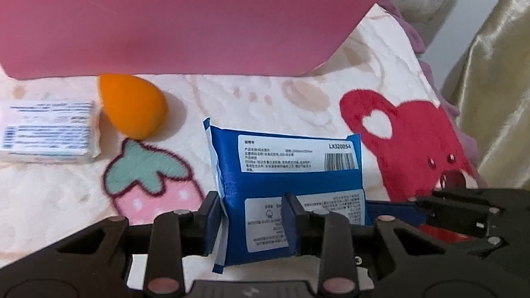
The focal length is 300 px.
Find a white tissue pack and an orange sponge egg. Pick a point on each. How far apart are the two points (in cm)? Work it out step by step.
White tissue pack: pixel (46, 136), depth ≈ 15.9 cm
Orange sponge egg: pixel (132, 106), depth ≈ 17.7 cm
Difference in the image plane ≈ 5.9 cm
Depth difference = 17.7 - 15.9 = 1.8 cm
Distance = sqrt(difference in the image plane^2 + depth difference^2) = sqrt(5.9^2 + 1.8^2) = 6.2 cm
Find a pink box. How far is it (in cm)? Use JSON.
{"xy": [166, 22], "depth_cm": 18.0}
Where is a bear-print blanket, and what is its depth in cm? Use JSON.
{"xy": [26, 202], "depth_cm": 14.9}
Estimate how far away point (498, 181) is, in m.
0.512
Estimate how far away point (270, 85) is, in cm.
26.0
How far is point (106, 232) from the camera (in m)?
0.085
